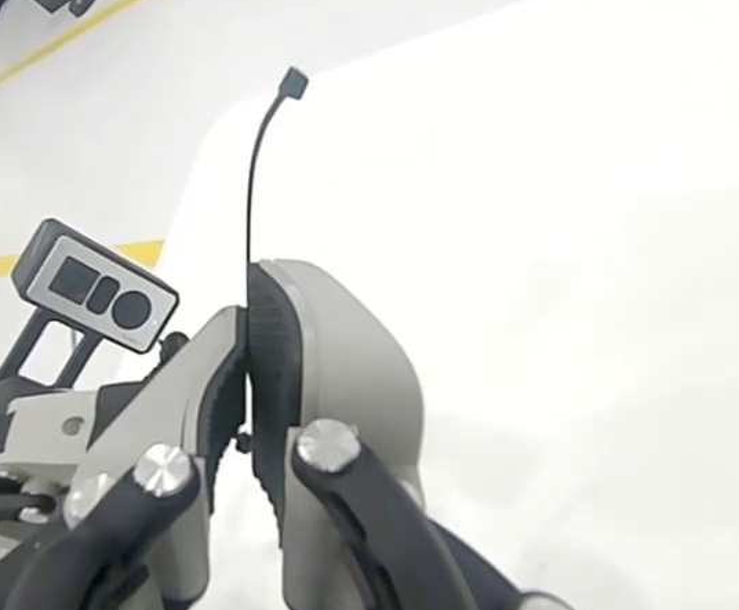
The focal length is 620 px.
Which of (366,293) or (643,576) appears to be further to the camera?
(366,293)

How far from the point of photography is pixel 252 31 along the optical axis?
213.1cm

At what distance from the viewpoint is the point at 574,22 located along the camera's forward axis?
0.445m

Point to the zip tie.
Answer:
(294, 84)

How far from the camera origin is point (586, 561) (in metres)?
0.294

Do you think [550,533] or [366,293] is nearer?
[550,533]

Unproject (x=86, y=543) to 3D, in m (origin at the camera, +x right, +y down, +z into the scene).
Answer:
(-0.036, 0.030, 0.073)

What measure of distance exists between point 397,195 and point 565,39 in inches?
5.83

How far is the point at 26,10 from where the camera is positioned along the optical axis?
12.742 feet

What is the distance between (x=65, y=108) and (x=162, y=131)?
3.406 ft

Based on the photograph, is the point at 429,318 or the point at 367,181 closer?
the point at 429,318

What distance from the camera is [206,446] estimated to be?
0.302 feet

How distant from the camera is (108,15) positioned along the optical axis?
3028mm

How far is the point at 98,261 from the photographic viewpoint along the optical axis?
22.3 centimetres

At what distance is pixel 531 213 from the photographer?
1.285 ft

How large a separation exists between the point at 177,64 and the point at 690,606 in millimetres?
2514

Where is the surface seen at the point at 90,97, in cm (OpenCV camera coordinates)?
(-133.8, -99.3, 270.4)

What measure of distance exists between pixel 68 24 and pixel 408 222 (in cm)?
376.8
